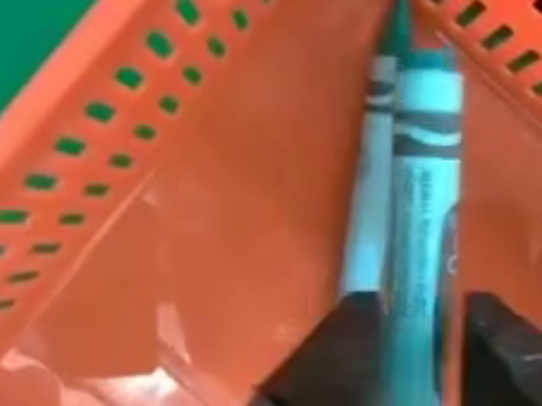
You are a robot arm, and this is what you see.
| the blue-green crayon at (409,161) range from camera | 0.10 meters |
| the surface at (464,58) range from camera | 0.16 meters |
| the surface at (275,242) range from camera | 0.16 meters |
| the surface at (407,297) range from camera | 0.10 meters |
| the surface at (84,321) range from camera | 0.16 meters |
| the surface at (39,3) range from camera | 0.16 meters |
